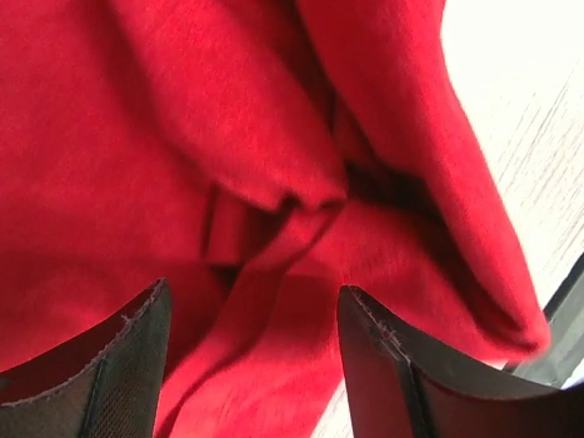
Can you confirm the jaws are lined up with the red cloth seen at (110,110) to within 2 inches? No
For this image, determine the depth of the red cloth. (in inches) Digits only. 4.9
